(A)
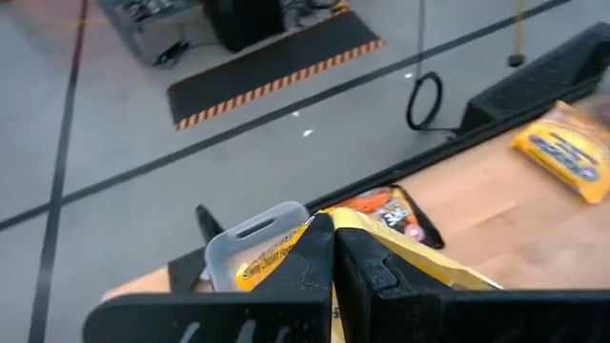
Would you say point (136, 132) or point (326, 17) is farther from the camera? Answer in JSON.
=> {"result": "point (326, 17)"}
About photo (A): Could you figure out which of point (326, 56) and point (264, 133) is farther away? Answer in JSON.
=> {"result": "point (326, 56)"}
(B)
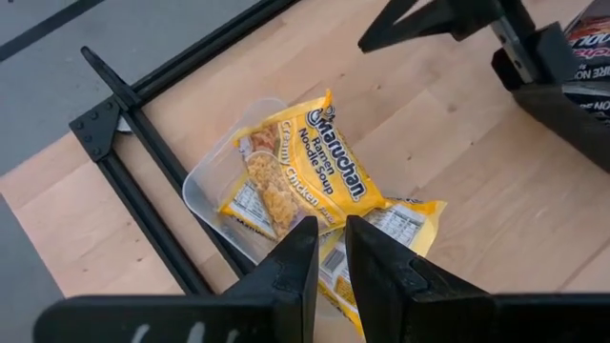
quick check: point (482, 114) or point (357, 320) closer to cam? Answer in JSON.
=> {"result": "point (357, 320)"}
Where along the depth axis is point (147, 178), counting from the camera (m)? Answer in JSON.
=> {"result_m": 0.37}
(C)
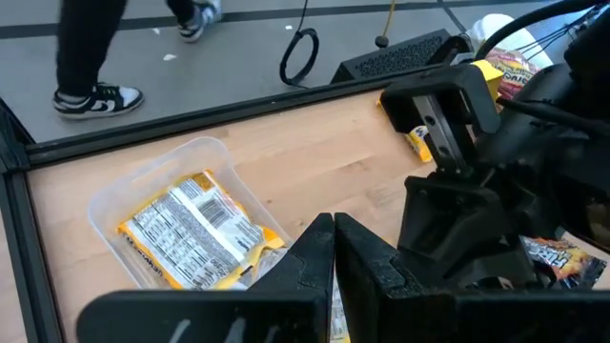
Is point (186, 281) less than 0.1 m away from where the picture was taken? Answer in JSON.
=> {"result": false}
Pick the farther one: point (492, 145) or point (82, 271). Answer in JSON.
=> {"result": "point (82, 271)"}
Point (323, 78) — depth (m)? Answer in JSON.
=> {"result_m": 1.72}
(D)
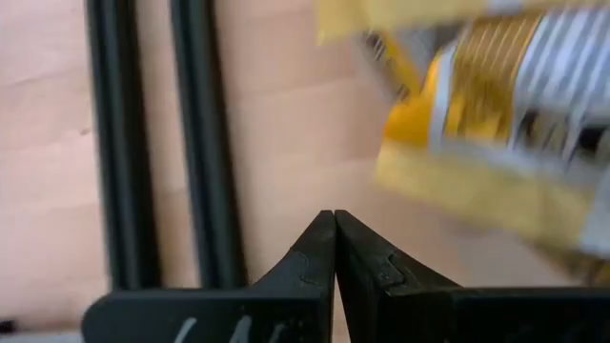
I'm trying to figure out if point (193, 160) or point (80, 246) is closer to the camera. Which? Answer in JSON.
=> {"result": "point (193, 160)"}
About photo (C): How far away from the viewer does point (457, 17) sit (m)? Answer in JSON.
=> {"result_m": 2.51}
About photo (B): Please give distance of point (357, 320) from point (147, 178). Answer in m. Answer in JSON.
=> {"result_m": 0.29}
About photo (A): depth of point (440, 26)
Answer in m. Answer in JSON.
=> {"result_m": 2.09}
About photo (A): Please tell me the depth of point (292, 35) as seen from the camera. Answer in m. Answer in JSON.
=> {"result_m": 2.28}
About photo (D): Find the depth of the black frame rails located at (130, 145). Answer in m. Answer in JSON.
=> {"result_m": 0.18}
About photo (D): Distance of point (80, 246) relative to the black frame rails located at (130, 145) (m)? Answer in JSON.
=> {"result_m": 0.08}
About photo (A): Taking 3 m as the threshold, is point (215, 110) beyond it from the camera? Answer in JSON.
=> {"result": false}
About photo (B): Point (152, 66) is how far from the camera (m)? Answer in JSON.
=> {"result_m": 1.31}
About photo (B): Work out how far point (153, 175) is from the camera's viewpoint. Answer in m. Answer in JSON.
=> {"result_m": 0.37}
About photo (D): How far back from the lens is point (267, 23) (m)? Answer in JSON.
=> {"result_m": 0.18}
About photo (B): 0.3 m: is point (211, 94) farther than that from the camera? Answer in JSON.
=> {"result": true}
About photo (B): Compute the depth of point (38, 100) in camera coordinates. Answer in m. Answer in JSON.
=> {"result_m": 1.28}
